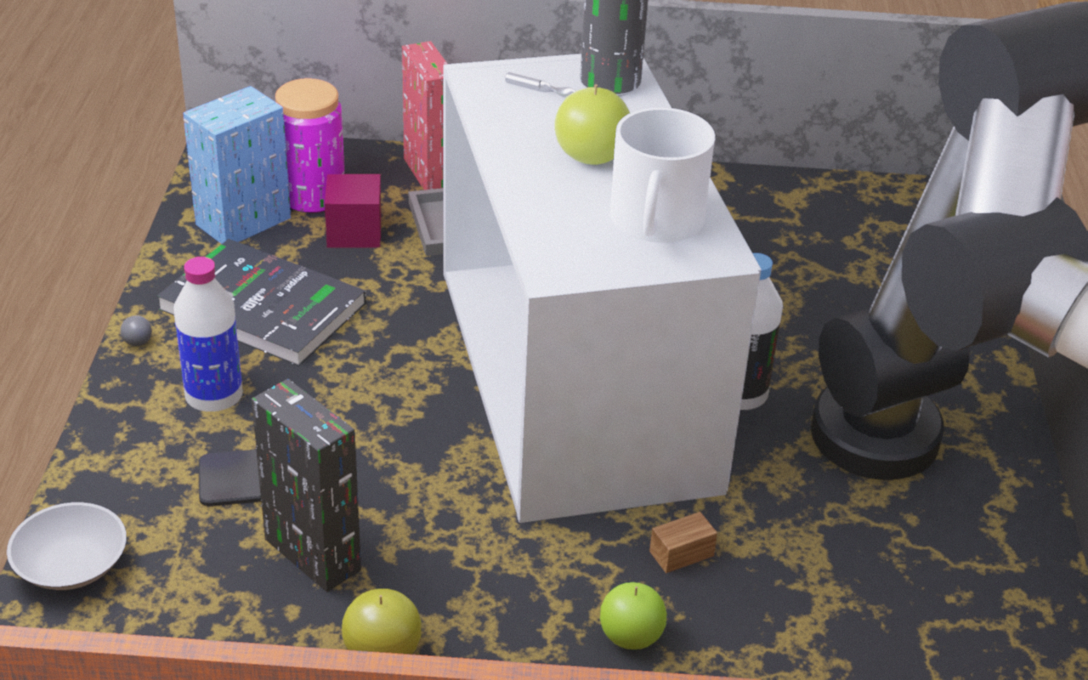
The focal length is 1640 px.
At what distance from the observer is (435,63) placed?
200.8 centimetres

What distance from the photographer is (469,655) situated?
1.497 metres

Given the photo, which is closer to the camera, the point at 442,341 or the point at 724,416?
the point at 724,416

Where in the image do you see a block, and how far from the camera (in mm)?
[682,542], 1572 mm

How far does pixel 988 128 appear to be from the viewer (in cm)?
133.8

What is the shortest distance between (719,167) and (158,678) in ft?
3.710

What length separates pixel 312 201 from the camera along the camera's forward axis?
202.0 cm

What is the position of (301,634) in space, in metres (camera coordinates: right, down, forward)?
(-0.223, 0.271, 1.508)

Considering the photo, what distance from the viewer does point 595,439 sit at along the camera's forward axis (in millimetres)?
1584

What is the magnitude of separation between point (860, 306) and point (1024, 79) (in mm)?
637

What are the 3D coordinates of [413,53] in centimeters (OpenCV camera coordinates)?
(-16.1, -35.3, 202.4)

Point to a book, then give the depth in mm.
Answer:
[277, 301], 1864 mm

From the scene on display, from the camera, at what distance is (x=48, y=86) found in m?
3.756

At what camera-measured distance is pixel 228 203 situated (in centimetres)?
194.1

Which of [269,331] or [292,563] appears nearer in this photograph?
[292,563]

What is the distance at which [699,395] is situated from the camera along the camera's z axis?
5.179ft

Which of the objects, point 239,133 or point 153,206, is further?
point 153,206

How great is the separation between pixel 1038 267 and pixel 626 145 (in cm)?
39.5

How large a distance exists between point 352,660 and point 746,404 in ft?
2.108
